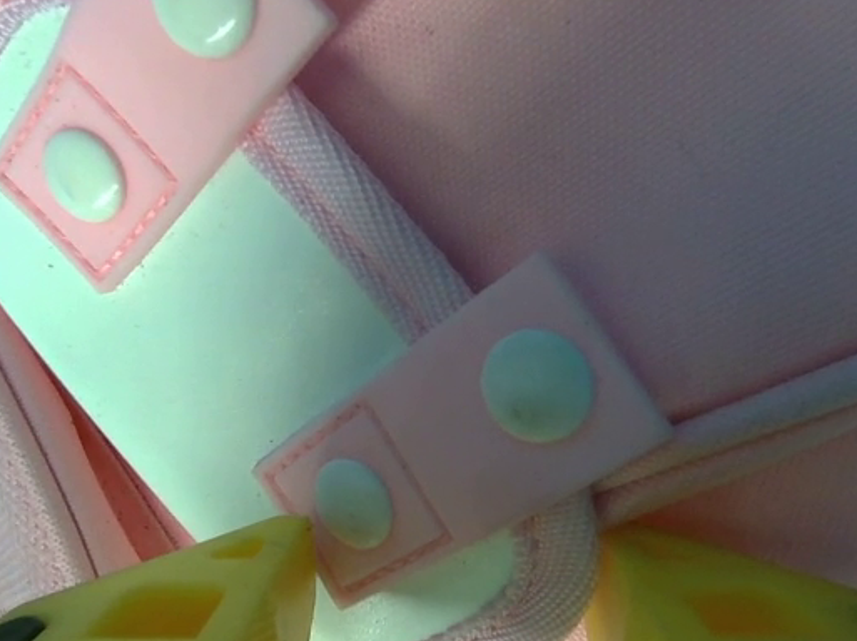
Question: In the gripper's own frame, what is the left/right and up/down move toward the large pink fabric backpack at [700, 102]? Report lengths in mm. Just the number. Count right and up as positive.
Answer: (+27, +61)

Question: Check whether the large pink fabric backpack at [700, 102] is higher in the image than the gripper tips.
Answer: yes

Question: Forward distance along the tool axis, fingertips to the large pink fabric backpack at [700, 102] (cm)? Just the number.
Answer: 0.6

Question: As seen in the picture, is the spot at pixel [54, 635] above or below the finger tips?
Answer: below

